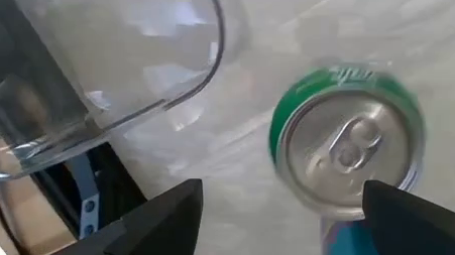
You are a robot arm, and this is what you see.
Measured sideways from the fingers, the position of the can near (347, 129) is two centimetres to the right.
